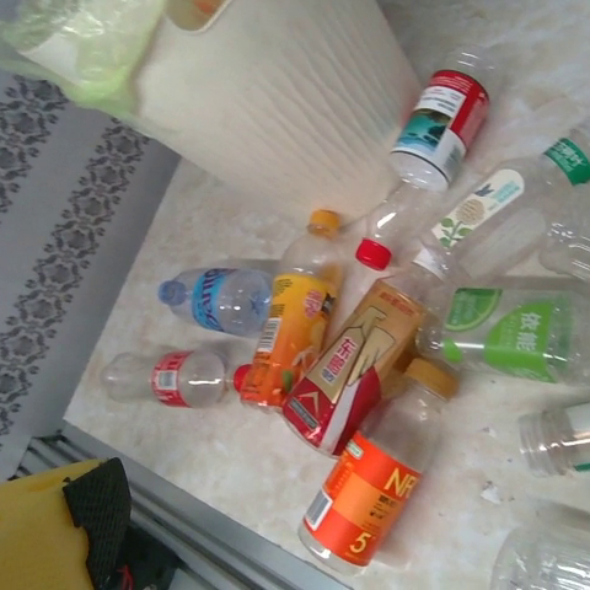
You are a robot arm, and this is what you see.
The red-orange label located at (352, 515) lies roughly 10.4 inches from the fingertips.
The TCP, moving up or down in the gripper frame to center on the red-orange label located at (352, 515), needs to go 8.1 inches down.
